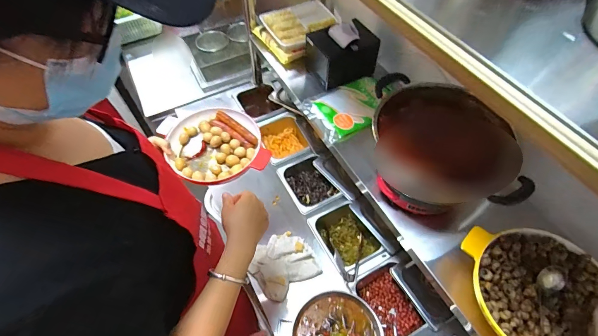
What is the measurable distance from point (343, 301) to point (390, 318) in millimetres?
186

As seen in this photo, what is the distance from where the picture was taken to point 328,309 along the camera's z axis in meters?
0.698

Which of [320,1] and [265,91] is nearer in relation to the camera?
[320,1]

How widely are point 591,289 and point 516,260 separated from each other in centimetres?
11.5

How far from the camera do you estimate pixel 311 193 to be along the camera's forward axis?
0.989 metres

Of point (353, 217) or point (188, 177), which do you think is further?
point (353, 217)

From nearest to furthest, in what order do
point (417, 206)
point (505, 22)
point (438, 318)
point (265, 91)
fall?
point (505, 22) < point (417, 206) < point (438, 318) < point (265, 91)

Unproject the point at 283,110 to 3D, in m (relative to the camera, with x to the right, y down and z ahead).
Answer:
(-0.053, -0.198, 1.115)

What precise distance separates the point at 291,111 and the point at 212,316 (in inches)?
31.00

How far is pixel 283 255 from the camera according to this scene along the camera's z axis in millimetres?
789

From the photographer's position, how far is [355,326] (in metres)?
0.680

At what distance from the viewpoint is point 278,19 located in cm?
94.1

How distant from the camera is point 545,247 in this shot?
0.543 metres

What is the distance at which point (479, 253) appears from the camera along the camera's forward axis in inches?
21.08

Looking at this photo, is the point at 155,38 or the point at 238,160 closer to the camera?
the point at 238,160

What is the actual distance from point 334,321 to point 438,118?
0.478 metres

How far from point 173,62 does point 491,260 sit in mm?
1404

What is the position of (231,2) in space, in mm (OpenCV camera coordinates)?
(-284, -701, 1364)

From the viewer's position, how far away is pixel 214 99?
1146 mm

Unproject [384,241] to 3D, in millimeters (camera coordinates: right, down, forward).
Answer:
(218, 188, 829)

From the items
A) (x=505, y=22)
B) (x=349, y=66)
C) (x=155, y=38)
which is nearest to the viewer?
(x=505, y=22)

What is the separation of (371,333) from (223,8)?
1.331 m

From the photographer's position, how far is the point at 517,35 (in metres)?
0.438
